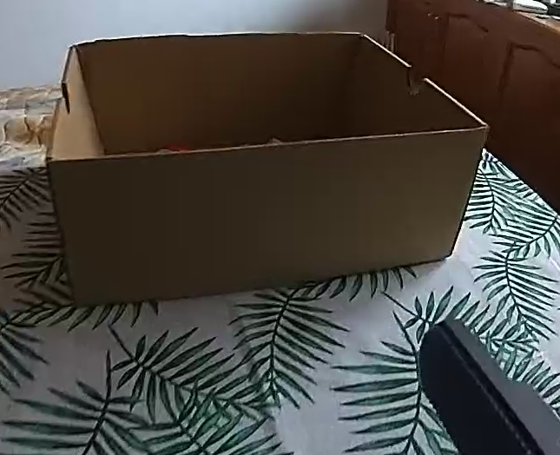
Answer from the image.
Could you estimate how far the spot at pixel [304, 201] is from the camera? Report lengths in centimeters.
About 35.4 centimeters from the camera.
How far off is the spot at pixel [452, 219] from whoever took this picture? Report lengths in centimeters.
It's about 41.4 centimeters away.
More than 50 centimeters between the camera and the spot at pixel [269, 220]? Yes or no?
No
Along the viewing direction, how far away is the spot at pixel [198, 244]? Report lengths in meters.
It's about 0.352 meters away.
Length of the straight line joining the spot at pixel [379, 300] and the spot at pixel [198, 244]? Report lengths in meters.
Roughly 0.145 meters in a straight line.
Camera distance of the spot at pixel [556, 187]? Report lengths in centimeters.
It's 153.5 centimeters away.
